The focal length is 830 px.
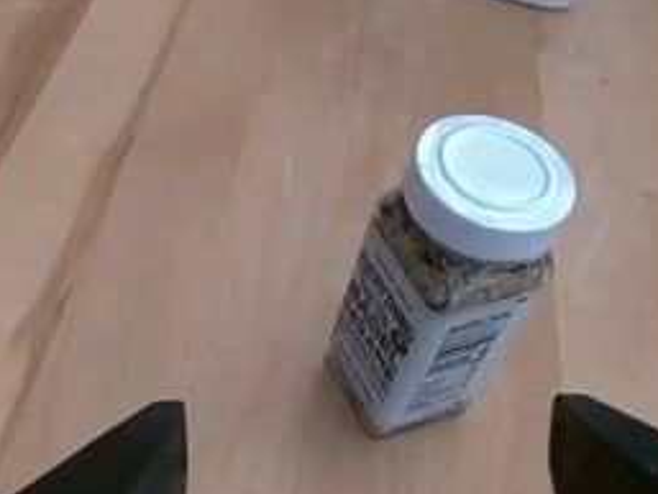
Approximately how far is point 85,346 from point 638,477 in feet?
0.768

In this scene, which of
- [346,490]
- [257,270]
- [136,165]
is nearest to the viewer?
[346,490]

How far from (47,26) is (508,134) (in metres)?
0.261

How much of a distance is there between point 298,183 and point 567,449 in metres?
0.270

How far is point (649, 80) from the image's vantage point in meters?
0.470

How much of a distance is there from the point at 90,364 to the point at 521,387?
0.158 metres

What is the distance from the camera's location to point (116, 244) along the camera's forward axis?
1.047ft

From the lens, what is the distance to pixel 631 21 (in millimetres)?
510

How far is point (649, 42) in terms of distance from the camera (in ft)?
1.632

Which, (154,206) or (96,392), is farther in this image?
(154,206)

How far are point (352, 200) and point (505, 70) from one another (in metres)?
0.142

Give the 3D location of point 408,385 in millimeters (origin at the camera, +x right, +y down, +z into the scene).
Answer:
(24, 43, 259)

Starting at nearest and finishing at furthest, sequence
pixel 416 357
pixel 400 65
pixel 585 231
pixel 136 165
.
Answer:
pixel 416 357, pixel 136 165, pixel 585 231, pixel 400 65

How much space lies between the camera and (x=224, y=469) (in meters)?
0.266

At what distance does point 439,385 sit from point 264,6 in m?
0.260

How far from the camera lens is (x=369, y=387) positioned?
27.4cm

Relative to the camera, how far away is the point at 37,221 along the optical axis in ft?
1.047

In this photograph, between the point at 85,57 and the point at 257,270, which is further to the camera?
the point at 85,57

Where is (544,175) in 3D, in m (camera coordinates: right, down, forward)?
(0.057, -0.019, 0.226)

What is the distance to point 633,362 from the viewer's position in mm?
331

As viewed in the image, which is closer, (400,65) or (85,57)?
(85,57)

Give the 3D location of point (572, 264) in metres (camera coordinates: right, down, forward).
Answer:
(0.103, 0.008, 0.361)

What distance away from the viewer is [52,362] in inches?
10.99
